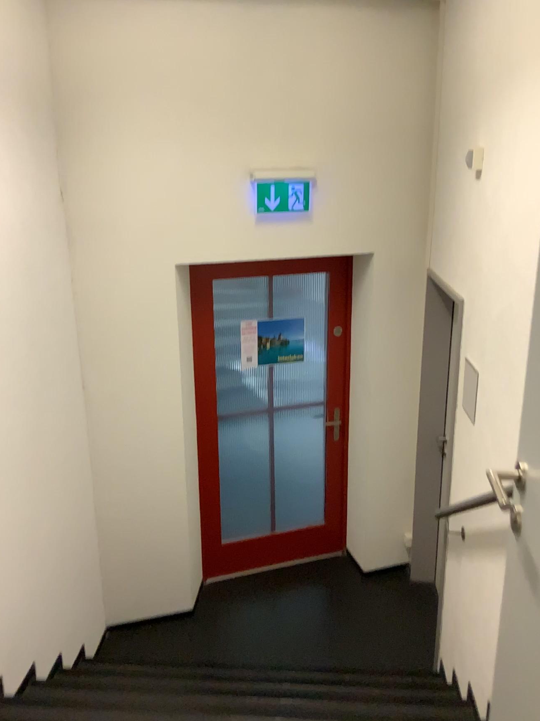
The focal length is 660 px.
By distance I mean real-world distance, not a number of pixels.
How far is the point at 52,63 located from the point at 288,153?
3.95 feet

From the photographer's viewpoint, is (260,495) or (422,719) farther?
(260,495)

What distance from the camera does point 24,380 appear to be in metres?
2.68

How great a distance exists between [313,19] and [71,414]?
2.31 metres

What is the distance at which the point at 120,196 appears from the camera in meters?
3.23

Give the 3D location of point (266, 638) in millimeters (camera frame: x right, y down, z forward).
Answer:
(-17, 1563, 3701)

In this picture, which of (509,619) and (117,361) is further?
(117,361)

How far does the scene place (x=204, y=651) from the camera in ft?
11.7

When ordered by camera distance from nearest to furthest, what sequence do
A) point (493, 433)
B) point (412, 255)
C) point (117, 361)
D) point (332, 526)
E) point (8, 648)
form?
point (493, 433) < point (8, 648) < point (117, 361) < point (412, 255) < point (332, 526)

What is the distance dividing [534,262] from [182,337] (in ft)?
8.51

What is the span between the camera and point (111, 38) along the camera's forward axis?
9.92 ft

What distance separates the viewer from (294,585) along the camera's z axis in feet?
13.9

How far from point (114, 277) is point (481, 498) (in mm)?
2015

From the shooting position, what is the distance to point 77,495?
336 centimetres

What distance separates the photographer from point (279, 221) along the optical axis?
3.52m

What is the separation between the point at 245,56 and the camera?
3.24 meters

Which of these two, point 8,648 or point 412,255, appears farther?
point 412,255

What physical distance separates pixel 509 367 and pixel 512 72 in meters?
0.95

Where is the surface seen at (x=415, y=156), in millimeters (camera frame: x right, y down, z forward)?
(819, -1143, 3700)

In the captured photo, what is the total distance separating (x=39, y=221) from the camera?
285 cm

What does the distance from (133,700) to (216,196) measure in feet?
7.60

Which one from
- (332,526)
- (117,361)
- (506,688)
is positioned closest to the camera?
(506,688)

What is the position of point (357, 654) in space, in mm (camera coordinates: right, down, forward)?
(468, 1577, 3538)
